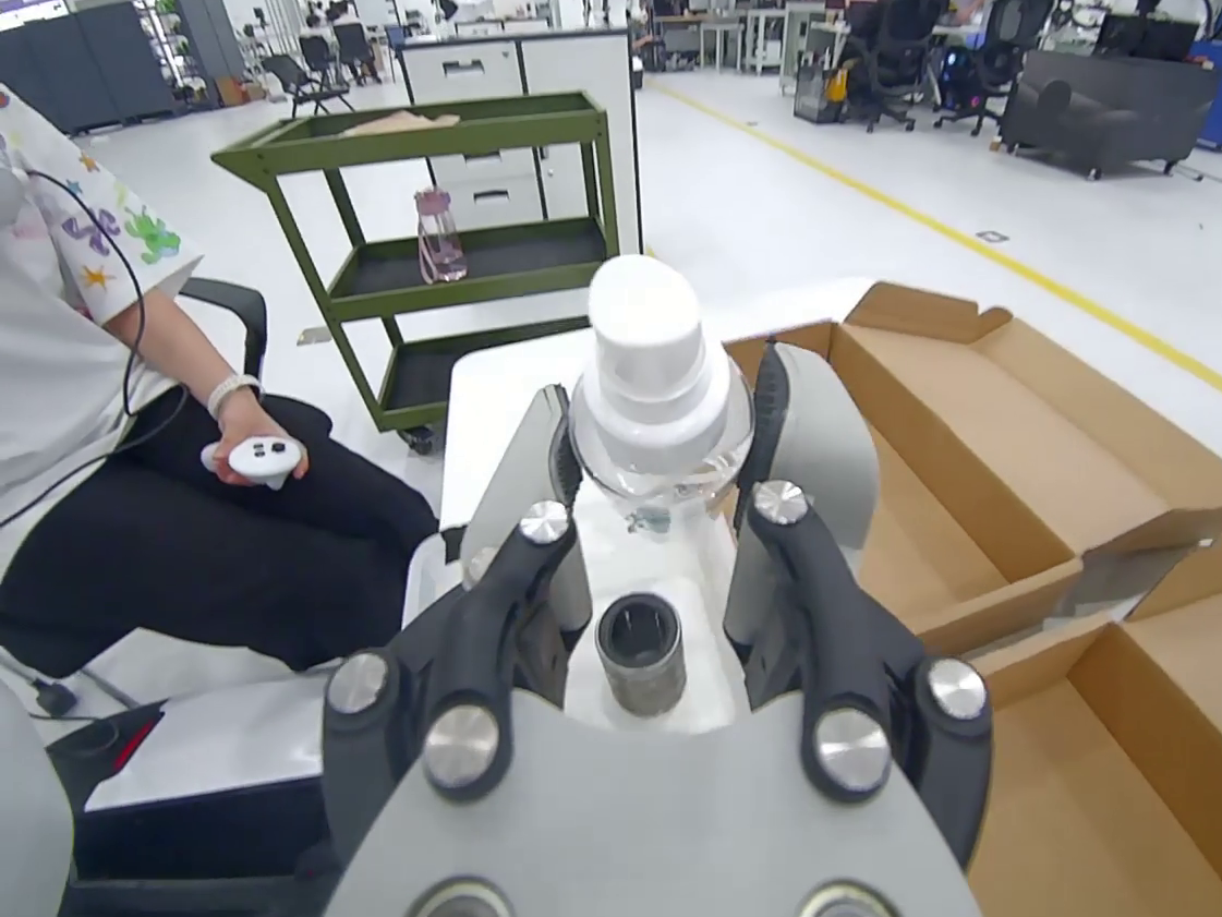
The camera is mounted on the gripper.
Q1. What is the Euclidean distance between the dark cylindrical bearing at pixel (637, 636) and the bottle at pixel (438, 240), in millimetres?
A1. That's roughly 1149 millimetres.

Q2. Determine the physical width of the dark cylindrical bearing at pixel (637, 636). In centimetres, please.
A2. 4.6 centimetres

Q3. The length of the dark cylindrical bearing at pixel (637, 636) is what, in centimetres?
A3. Maybe 7.6 centimetres.

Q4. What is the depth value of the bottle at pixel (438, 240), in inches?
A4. The bottle at pixel (438, 240) sits about 47.4 inches away.

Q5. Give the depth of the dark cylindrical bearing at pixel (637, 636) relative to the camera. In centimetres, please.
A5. I'd say 32.6 centimetres.

